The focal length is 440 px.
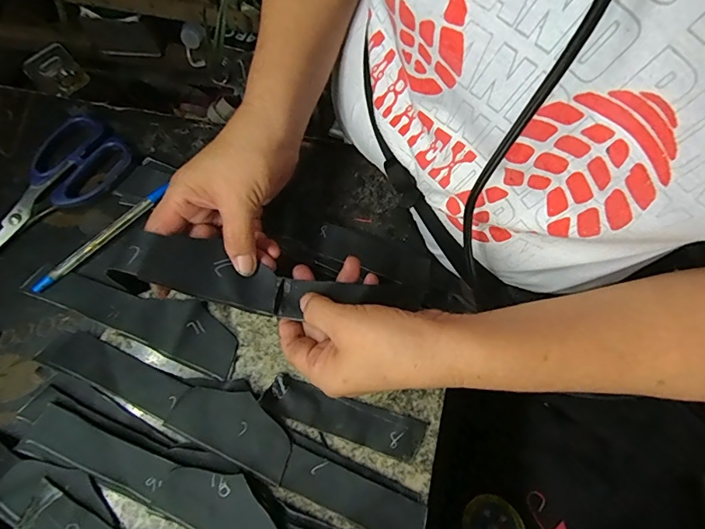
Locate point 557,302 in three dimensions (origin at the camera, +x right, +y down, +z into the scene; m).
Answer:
(0.131, 0.024, 0.280)

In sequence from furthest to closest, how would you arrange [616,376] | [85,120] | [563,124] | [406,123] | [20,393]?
1. [85,120]
2. [20,393]
3. [406,123]
4. [616,376]
5. [563,124]

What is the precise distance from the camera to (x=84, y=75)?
1.06 meters

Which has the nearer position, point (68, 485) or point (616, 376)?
point (616, 376)

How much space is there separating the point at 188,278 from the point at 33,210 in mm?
193

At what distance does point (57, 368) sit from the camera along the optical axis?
0.33 m

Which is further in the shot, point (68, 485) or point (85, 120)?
point (85, 120)

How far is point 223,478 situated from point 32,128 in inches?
14.22

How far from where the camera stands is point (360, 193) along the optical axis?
1.286 ft

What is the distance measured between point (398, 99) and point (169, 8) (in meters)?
0.82

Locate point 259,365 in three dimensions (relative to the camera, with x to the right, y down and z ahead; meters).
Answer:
(-0.071, 0.076, 0.332)

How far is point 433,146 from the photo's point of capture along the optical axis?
0.27 meters

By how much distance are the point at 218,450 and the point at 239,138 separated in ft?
0.71

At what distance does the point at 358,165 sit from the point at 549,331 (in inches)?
8.81

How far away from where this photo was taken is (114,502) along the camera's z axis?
0.30 meters

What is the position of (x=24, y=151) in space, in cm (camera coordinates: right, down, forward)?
(-30.3, -10.4, 40.4)

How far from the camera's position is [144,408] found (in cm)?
32.0

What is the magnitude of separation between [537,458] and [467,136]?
0.39 m

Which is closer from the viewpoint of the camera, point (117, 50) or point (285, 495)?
point (285, 495)

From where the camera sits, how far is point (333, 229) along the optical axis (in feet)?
1.22

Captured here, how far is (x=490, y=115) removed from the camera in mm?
222

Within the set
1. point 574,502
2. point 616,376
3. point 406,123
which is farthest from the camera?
point 574,502

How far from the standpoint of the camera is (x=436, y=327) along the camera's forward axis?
0.26 meters
